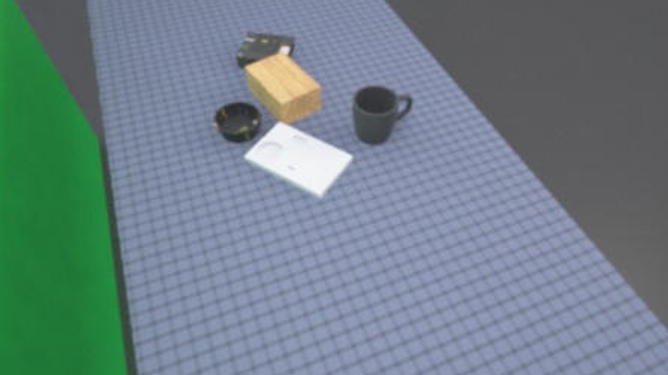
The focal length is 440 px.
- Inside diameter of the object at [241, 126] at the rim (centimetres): 7
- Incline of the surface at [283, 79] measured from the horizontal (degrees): 0
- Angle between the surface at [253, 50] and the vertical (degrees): 89
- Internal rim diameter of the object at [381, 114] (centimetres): 7
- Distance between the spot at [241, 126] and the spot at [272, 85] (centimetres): 9
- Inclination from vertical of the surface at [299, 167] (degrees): 89
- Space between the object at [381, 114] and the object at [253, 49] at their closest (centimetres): 19
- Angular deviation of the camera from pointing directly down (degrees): 39
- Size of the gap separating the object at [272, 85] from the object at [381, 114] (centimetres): 7
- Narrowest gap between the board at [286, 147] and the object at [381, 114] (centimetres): 4
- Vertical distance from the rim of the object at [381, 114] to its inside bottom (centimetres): 7
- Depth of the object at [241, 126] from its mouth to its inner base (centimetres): 2
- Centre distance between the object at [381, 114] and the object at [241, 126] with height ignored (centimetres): 22
